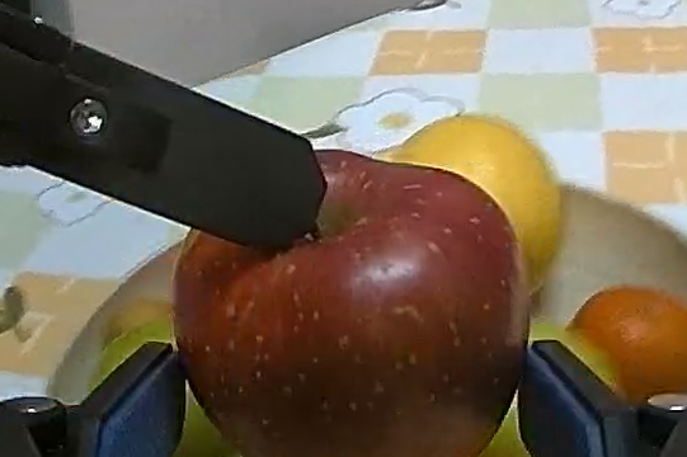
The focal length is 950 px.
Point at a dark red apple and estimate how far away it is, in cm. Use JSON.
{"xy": [354, 362], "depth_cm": 12.0}
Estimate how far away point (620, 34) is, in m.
0.461
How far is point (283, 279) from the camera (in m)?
0.124
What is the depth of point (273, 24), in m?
1.257
